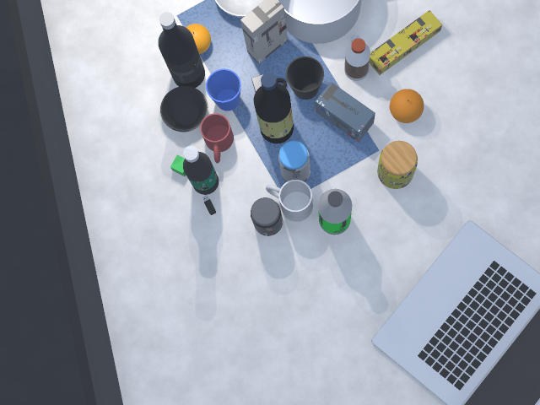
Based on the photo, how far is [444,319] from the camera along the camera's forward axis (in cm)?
195.8

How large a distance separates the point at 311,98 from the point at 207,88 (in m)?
0.24

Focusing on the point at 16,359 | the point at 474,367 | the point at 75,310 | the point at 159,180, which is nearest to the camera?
the point at 75,310

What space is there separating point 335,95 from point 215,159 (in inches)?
11.64

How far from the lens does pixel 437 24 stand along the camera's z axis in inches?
82.03

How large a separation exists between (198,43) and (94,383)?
2.600 ft

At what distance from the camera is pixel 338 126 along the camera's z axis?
2.07 m

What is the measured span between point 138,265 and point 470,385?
2.472 ft

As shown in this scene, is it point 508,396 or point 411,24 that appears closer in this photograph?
point 508,396

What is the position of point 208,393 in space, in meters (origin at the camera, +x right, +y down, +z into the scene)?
(-0.130, 0.405, 1.965)

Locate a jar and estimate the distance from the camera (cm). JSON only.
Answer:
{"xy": [267, 216], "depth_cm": 193.0}

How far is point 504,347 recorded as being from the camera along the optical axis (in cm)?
193.7

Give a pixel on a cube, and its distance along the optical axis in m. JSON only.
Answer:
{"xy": [178, 165], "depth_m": 2.051}

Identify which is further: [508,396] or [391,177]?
[391,177]

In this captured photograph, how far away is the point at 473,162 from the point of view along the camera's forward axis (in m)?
2.04

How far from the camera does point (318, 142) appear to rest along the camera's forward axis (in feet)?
6.81

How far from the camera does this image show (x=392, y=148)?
194.0 centimetres

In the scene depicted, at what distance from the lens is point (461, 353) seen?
1939mm

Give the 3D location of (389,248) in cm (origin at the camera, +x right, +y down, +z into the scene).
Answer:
(25.9, 10.0, 201.2)
